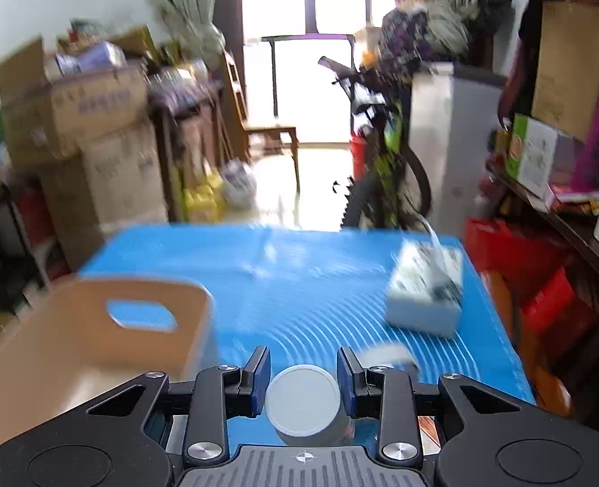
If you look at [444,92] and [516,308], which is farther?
[444,92]

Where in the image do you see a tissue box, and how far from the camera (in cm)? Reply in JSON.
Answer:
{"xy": [426, 293], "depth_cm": 35.4}

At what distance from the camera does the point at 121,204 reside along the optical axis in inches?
38.53

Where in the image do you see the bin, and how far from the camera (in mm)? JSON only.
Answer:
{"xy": [85, 358], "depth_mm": 308}

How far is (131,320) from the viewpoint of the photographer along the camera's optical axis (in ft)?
1.33

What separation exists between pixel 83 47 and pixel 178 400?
4.259 ft

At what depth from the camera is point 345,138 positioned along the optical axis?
3.06 m

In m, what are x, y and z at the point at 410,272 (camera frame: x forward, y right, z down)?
(0.392, 0.137, 0.033)

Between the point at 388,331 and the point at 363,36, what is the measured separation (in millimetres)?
2607

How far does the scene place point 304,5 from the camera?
95.48 inches

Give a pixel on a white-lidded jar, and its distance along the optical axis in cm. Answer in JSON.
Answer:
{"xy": [304, 404], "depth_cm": 10.7}

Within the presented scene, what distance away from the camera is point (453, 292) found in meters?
0.35

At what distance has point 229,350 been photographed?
35.9 centimetres

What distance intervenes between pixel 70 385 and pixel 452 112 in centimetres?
144.7

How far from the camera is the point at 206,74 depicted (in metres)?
1.56

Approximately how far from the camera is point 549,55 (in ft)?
2.18

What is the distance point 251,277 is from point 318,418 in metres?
0.39

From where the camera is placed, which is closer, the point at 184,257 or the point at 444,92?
the point at 184,257

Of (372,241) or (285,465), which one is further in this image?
(372,241)

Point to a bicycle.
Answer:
(377, 167)

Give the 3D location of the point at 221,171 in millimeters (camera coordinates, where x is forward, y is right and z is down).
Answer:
(1888, -453, -425)
